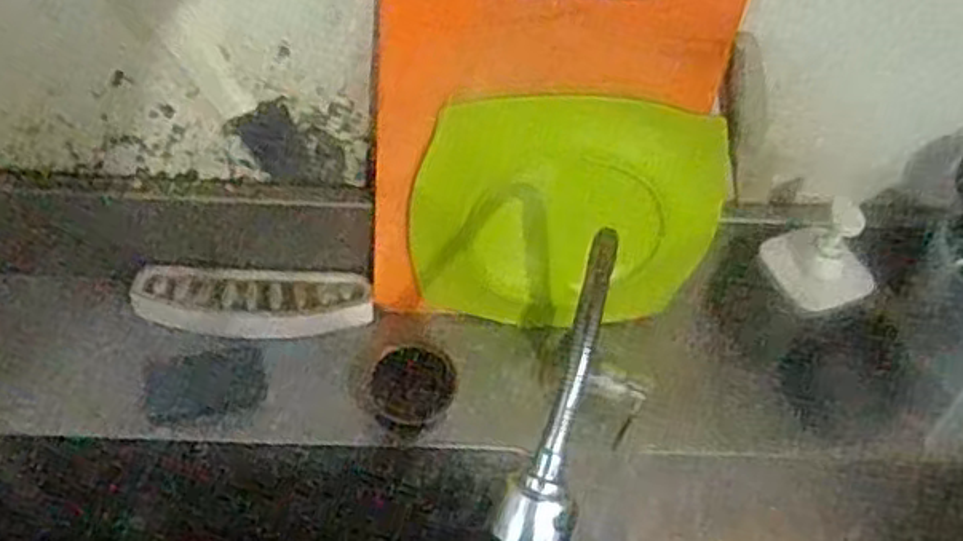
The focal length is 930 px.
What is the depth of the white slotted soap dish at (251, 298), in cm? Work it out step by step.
Edge pixels: (129, 299), (374, 308)
True span ≈ 21.7 cm
Span in the image = sqrt((374 - 129)^2 + (308 - 299)^2) = 245 px
Depth = focal length * true span / span in the image = 930 * 21.7 / 245 = 82.4 cm
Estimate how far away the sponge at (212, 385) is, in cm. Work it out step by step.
Edge pixels: (144, 394), (267, 375)
True span ≈ 10.5 cm
Span in the image = sqrt((267 - 144)^2 + (394 - 375)^2) = 124 px
Depth = focal length * true span / span in the image = 930 * 10.5 / 124 = 78.8 cm
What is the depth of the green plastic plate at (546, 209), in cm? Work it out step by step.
Edge pixels: (409, 201), (727, 201)
True span ≈ 25.7 cm
Span in the image = 727 - 409 = 318 px
Depth = focal length * true span / span in the image = 930 * 25.7 / 318 = 75.2 cm
